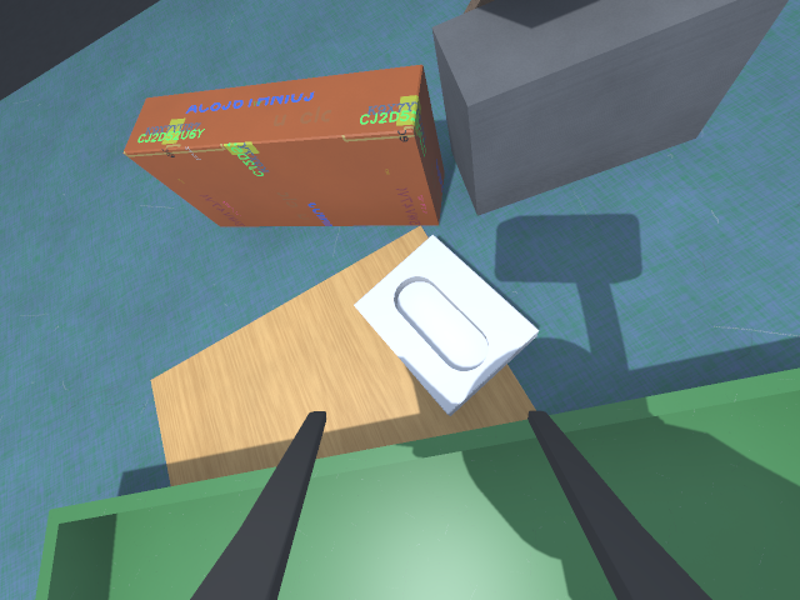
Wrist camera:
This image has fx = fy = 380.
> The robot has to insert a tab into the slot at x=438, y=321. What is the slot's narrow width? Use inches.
1.0
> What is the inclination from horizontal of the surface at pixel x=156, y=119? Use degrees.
0
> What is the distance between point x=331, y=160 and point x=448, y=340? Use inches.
4.5
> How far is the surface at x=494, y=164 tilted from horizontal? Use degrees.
90
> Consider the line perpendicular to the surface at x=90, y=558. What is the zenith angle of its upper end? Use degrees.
90
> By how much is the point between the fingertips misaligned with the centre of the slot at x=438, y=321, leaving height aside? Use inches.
2.1
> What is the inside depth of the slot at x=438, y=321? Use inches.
0.3
